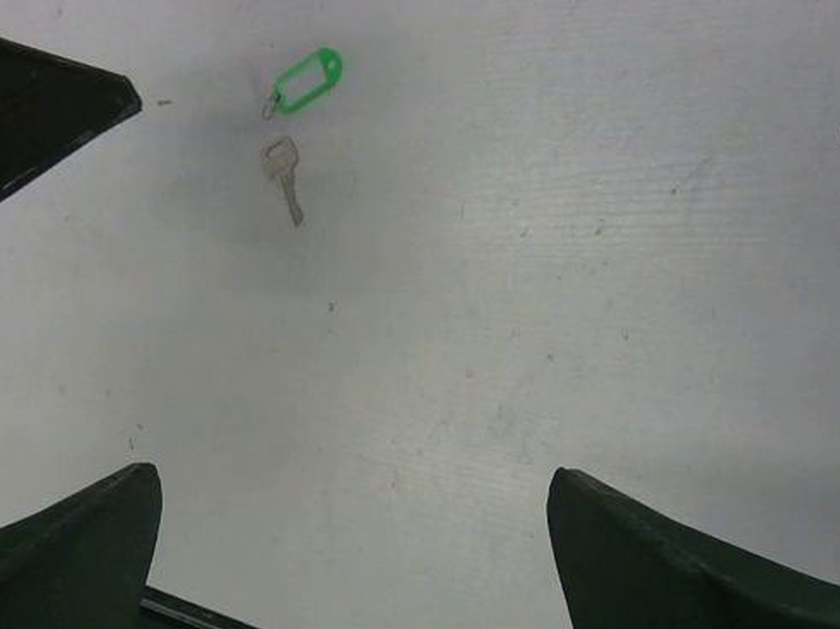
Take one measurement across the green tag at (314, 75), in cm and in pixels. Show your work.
Real size ≈ 4.8 cm
Edge pixels: (274, 102), (341, 58)
Size in the image = √((341 - 274)² + (102 - 58)²) = 80 px
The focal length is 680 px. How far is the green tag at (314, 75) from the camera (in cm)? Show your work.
Depth = focal length × real size / size in the image = 680 × 4.8 / 80 = 40.8 cm
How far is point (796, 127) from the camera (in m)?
0.279
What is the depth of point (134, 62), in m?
0.451
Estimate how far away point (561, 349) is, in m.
0.337
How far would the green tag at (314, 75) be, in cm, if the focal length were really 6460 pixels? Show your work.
Depth = focal length × real size / size in the image = 6460 × 4.8 / 80 = 387.6 cm
